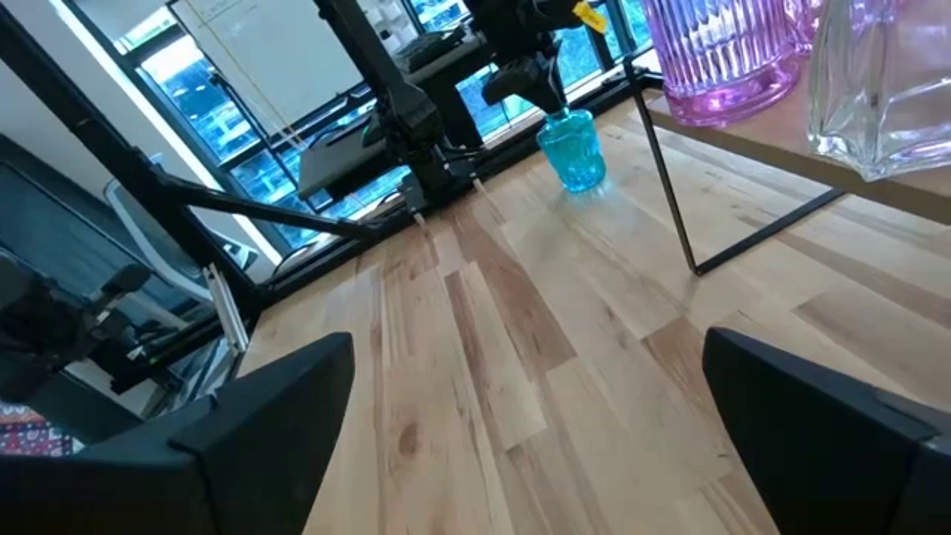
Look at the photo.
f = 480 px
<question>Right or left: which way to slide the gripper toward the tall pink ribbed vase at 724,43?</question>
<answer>Right</answer>
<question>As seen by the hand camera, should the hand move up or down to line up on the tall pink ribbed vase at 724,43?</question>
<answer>Up</answer>
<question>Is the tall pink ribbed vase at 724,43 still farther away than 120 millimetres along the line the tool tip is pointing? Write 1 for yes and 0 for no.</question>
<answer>1</answer>
